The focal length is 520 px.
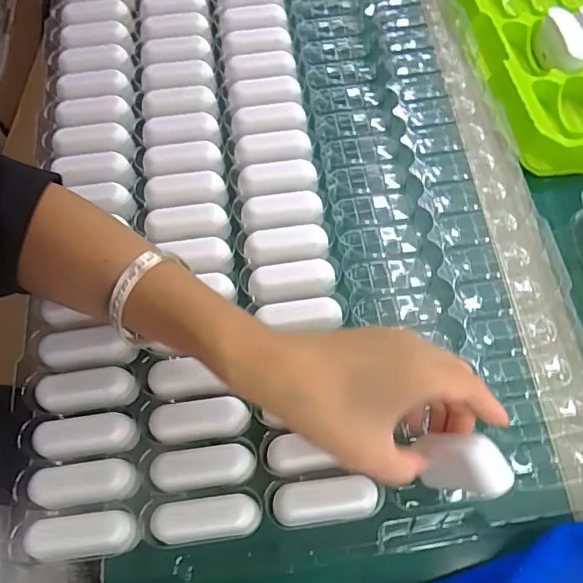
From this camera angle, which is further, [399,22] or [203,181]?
[399,22]

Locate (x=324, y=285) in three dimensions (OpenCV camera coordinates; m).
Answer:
(0.025, -0.003, 0.375)

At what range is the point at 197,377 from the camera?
344 millimetres

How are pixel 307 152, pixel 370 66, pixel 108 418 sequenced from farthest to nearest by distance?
1. pixel 370 66
2. pixel 307 152
3. pixel 108 418

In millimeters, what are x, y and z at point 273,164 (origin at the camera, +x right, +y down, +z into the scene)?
(-13, -100, 425)

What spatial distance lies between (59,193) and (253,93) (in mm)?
200

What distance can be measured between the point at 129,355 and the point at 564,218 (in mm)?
373

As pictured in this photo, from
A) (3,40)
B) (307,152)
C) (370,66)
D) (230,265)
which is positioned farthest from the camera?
(3,40)

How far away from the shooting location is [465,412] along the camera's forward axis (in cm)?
30.6

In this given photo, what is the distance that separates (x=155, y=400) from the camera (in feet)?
1.123

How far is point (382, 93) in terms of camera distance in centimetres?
48.6

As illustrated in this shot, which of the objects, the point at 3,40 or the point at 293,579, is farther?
the point at 3,40

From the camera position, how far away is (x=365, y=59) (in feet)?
1.656

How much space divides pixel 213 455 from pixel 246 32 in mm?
379

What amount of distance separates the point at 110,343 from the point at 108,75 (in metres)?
0.256

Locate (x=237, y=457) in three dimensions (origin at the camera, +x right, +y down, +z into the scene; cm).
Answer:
(-3.3, 10.6, 32.2)

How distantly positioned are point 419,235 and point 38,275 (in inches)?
10.88

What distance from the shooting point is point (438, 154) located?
45.0 centimetres

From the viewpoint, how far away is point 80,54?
486 mm

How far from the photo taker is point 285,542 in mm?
312

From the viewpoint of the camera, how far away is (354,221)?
42.5cm

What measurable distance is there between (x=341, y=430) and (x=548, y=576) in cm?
15.6

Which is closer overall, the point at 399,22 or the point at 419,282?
the point at 419,282
